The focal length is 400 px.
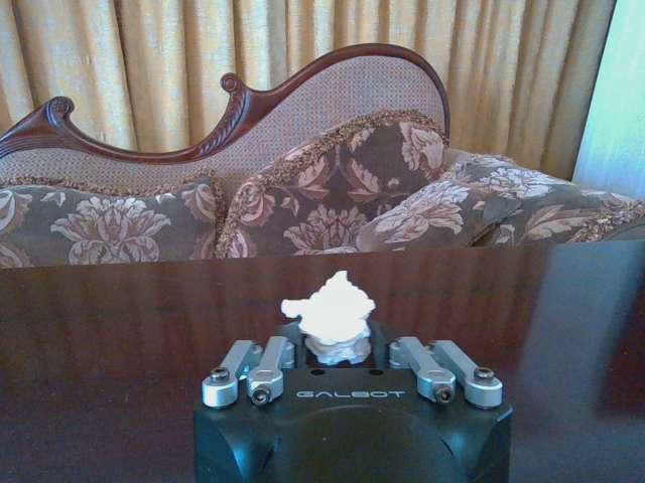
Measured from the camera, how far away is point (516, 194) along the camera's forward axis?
96.2 cm

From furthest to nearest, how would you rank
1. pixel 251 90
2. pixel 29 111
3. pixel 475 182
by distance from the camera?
1. pixel 29 111
2. pixel 251 90
3. pixel 475 182

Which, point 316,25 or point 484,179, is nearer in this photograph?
point 484,179

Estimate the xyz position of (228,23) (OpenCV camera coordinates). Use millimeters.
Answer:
(-395, -972, 1719)

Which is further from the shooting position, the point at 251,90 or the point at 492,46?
the point at 492,46

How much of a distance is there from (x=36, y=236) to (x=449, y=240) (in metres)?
1.12

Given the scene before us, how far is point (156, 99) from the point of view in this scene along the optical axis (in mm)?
1813

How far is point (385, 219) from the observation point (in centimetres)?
108.0

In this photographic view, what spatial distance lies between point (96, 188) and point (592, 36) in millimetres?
2432

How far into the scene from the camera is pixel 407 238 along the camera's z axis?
0.96 metres

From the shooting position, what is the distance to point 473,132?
2127mm

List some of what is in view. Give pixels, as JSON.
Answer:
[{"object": "crumpled white wrapper", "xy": [330, 307]}]

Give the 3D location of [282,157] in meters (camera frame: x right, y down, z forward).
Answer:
(-0.113, -0.278, 1.261)

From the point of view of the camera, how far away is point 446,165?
1.27m

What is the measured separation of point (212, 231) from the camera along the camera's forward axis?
1256 millimetres

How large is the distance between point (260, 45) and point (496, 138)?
1289mm

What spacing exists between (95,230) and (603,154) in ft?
6.47

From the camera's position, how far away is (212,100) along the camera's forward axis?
6.038 feet
